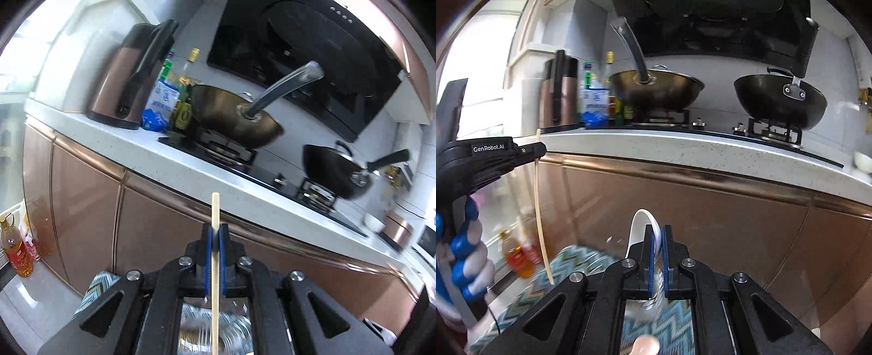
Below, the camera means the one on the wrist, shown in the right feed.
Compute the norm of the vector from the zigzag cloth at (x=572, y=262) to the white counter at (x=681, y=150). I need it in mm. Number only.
414

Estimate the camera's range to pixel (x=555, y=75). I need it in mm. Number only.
323

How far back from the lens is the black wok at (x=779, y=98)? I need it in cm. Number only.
29.0

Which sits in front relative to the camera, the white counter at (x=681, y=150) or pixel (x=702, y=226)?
white counter at (x=681, y=150)

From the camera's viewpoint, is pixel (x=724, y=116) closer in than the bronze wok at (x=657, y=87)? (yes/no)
no

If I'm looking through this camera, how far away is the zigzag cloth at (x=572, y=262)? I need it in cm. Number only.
39.7

